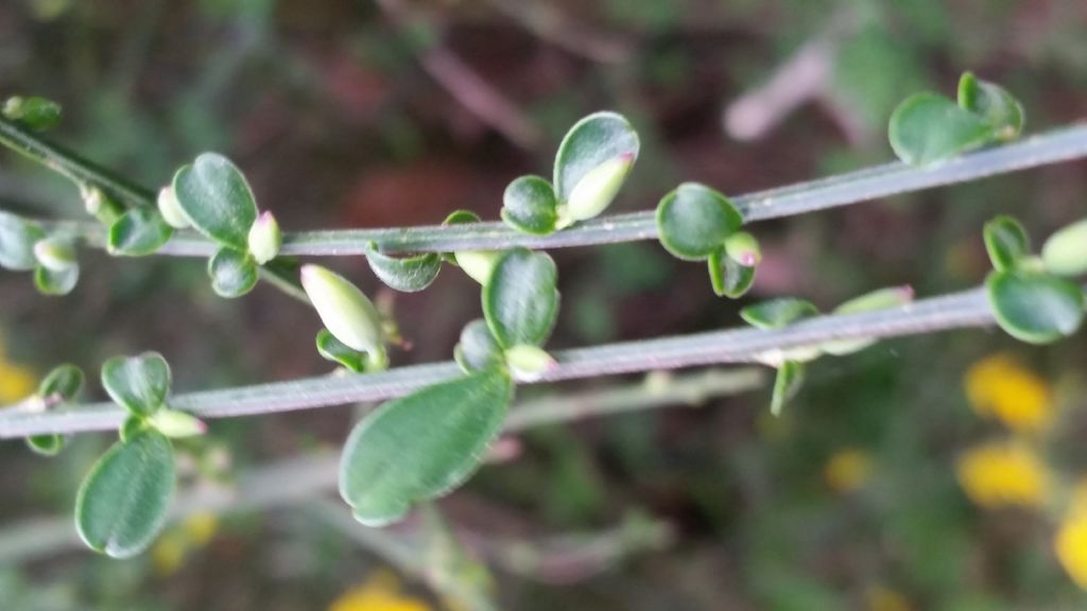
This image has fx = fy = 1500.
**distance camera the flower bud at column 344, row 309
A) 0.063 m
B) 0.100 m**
B

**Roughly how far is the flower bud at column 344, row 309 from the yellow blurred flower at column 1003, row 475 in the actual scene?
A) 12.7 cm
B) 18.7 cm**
B

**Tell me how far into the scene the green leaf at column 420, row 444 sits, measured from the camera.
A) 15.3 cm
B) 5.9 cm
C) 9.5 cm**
C

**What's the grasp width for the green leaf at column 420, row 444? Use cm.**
0.7 cm.

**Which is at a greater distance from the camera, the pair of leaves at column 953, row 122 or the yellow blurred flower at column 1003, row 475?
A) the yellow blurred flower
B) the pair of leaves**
A

